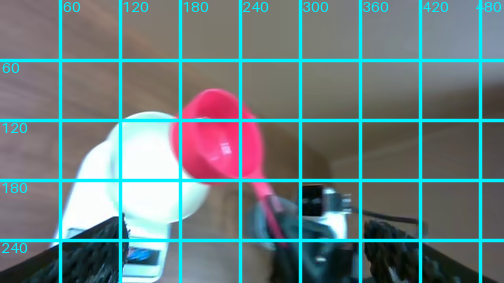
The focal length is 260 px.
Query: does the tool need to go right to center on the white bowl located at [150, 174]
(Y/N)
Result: N
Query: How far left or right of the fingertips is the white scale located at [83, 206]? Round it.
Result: Approximately 23 cm to the left.
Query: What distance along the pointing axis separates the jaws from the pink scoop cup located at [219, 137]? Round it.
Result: That'd be 17 cm.
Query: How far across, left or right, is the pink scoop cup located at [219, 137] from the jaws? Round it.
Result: For the pink scoop cup located at [219, 137]: 3 cm to the left.
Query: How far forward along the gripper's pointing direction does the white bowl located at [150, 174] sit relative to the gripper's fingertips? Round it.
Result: 28 cm ahead.
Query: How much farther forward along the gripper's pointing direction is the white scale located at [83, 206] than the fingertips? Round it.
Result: 20 cm in the pointing direction.
